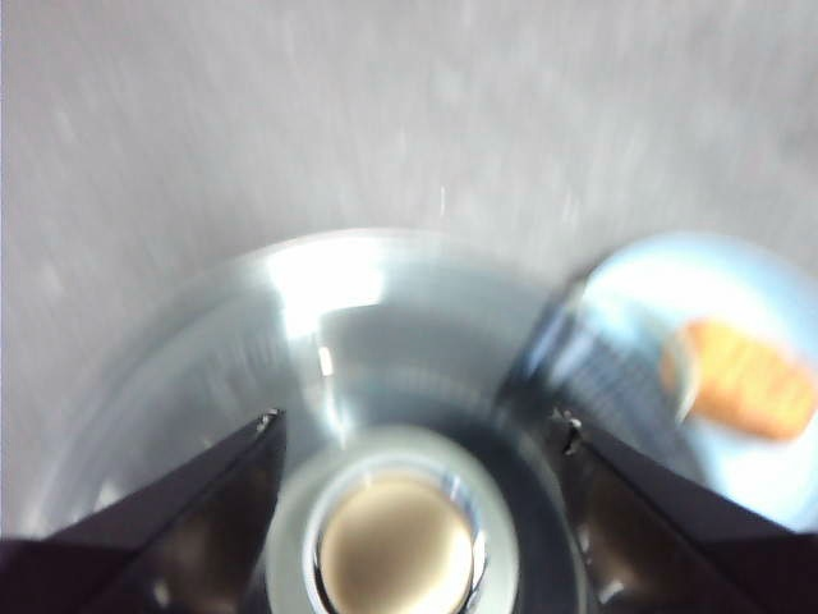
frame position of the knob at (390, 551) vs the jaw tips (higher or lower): Lower.
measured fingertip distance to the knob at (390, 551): 1.4 inches.
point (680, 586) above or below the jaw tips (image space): Below.
